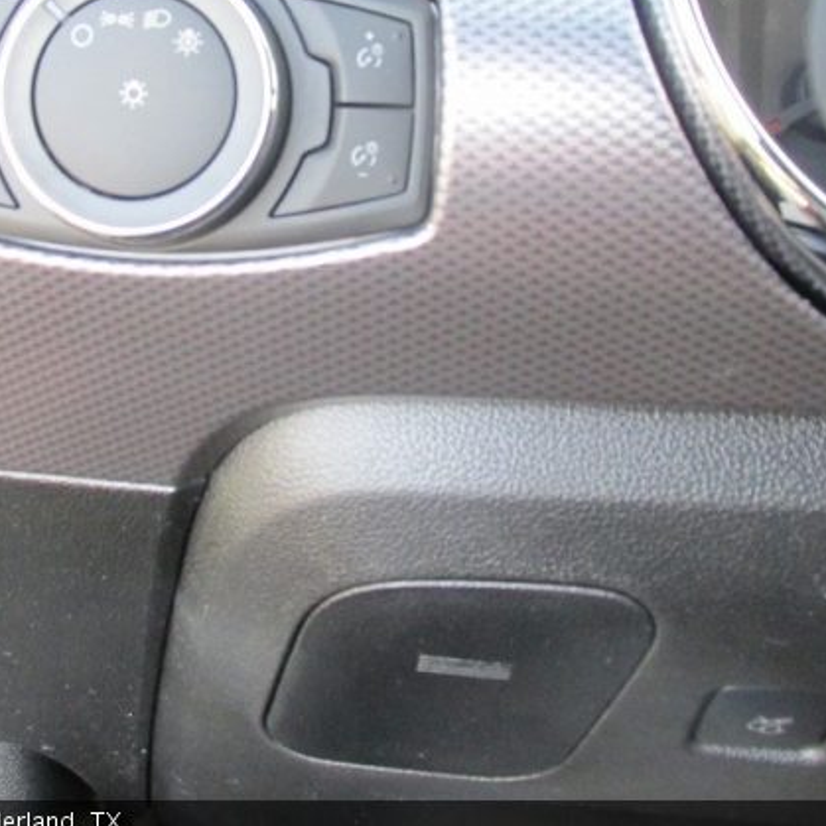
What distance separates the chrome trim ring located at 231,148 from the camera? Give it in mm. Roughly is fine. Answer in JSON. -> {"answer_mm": 373}
